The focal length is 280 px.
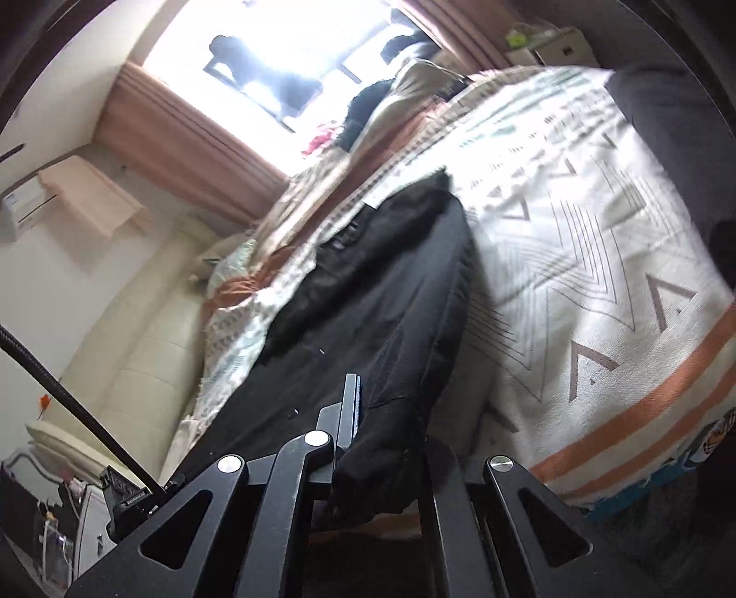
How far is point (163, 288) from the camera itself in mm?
1369

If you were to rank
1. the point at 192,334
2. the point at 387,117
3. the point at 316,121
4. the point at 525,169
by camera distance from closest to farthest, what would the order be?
the point at 525,169, the point at 387,117, the point at 192,334, the point at 316,121

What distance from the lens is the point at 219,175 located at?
1.563 meters

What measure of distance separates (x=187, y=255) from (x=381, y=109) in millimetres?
1466

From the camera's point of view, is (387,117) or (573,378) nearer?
(573,378)

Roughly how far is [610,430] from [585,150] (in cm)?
30.9

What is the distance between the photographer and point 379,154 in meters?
0.973

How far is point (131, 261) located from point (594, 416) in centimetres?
203.2

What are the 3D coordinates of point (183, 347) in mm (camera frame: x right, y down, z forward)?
(-925, 164, 1224)

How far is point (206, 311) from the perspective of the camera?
1290mm

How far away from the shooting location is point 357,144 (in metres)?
1.038

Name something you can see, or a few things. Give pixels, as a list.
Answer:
- bunched coat (368, 294)

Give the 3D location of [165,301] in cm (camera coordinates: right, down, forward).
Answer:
(-113.5, -6.7, 133.2)

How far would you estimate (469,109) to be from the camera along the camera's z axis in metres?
0.625

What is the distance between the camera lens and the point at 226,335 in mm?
1104

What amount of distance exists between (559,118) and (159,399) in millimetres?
1544

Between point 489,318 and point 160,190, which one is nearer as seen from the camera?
point 489,318

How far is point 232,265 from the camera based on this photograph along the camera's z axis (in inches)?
51.16
